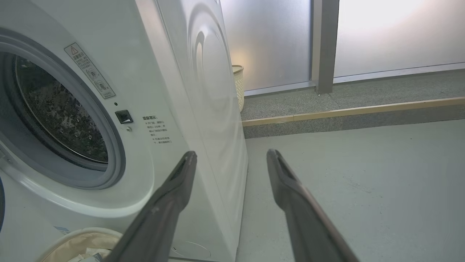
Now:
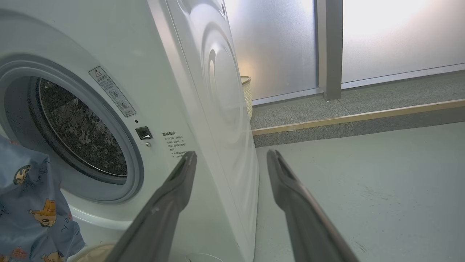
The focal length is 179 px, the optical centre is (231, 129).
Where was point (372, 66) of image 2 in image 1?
[364, 61]
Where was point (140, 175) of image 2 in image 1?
[121, 162]
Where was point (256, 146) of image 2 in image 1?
[246, 137]
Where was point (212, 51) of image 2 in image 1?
[200, 33]
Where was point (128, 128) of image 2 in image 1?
[107, 111]
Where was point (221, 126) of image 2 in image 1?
[207, 113]
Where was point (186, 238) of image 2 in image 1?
hidden
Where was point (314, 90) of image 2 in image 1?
[307, 83]
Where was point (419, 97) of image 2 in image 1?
[407, 95]
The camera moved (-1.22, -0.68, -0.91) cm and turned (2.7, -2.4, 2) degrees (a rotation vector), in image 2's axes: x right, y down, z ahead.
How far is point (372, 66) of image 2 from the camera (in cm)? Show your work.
Match in image 1: (364, 61)
Lens distortion: small
With the camera's turn undone = (364, 61) rotated by (-2.7, 2.4, -2) degrees = (371, 64)
Parallax in y = 64 - 66 = -2 px, too small to triangulate
Depth: about 106.0 cm
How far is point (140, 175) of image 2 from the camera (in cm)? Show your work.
Match in image 1: (121, 162)
Lens distortion: small
With the camera's turn undone = (121, 162) rotated by (-2.7, 2.4, -2) degrees = (131, 174)
Parallax in x = 131 - 140 = -9 px, too small to triangulate
Depth: about 35.4 cm
